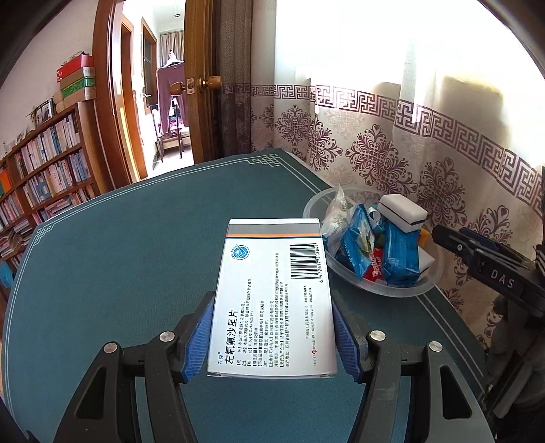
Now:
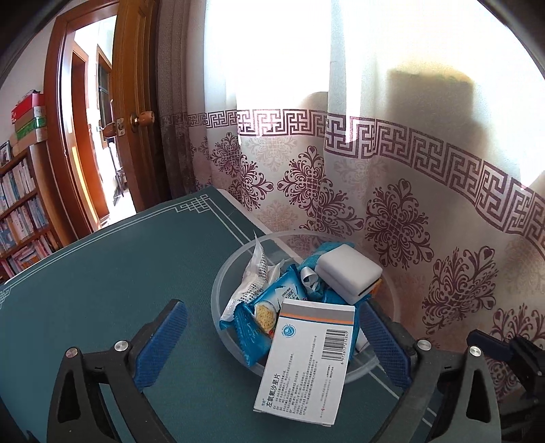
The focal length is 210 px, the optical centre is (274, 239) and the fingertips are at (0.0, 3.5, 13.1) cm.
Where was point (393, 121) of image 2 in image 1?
[444, 114]
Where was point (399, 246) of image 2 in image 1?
[440, 212]
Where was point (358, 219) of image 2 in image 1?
[413, 183]
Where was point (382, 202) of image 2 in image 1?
[430, 175]
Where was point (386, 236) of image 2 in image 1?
[431, 203]
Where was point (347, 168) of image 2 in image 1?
[411, 141]
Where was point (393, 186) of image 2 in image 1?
[440, 162]
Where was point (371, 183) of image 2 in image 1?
[424, 158]
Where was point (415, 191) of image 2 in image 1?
[456, 168]
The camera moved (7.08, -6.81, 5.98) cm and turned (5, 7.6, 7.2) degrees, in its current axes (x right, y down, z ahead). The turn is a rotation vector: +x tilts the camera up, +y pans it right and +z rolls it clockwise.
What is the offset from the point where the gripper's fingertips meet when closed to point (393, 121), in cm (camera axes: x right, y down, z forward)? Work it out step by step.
In image 1: (444, 114)
Lens distortion: too large to triangulate
Depth ≈ 20.3 cm
Right of the camera ≈ 15.0 cm
Down from the camera ≈ -14.9 cm
From the fingertips = (right, down, depth) - fingertips = (15.0, -14.9, 20.3) - (0.0, 3.5, 13.1) = (15.0, -18.4, 7.2) cm
Is that point where the fingertips would close? no
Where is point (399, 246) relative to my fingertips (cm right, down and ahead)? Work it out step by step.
In image 1: (440, 212)
Lens distortion: too large to triangulate
Depth ≈ 27.5 cm
Right of the camera ≈ 18.6 cm
Down from the camera ≈ 0.9 cm
From the fingertips = (right, down, depth) - fingertips = (18.6, 0.9, 27.5) - (0.0, 3.5, 13.1) = (18.6, -2.6, 14.4) cm
Is that point where the fingertips would close? no
